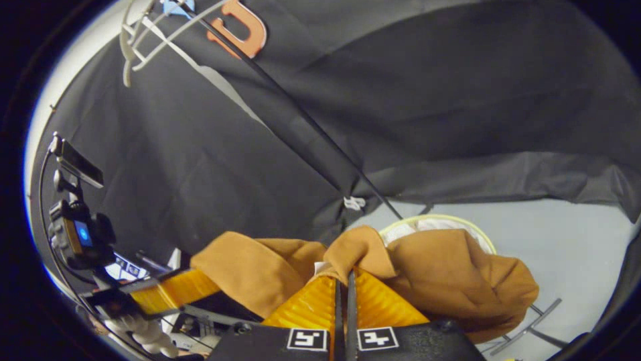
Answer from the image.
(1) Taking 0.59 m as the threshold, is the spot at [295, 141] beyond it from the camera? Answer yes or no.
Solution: yes
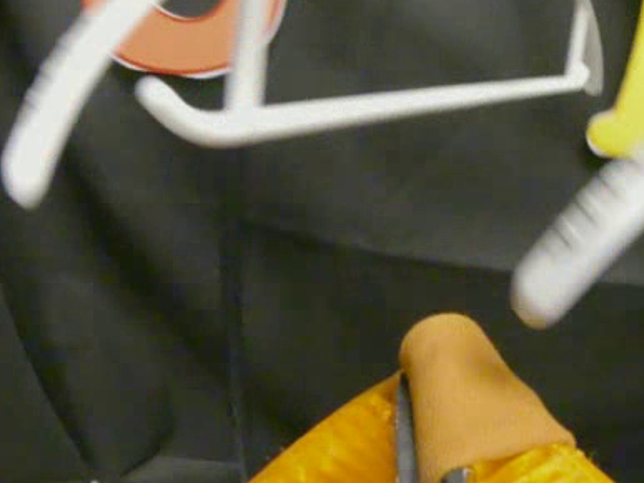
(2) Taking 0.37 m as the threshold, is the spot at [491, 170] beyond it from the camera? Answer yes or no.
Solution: yes
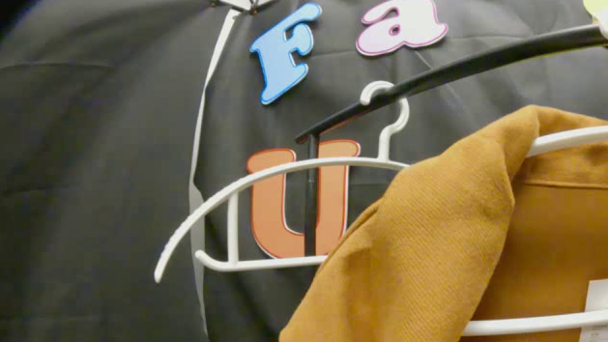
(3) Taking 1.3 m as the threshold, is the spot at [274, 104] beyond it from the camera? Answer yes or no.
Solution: no
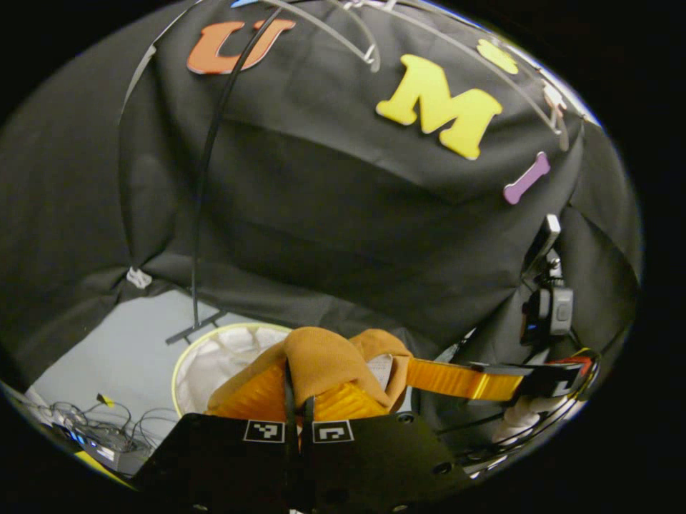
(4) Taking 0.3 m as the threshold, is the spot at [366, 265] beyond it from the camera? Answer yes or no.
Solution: yes
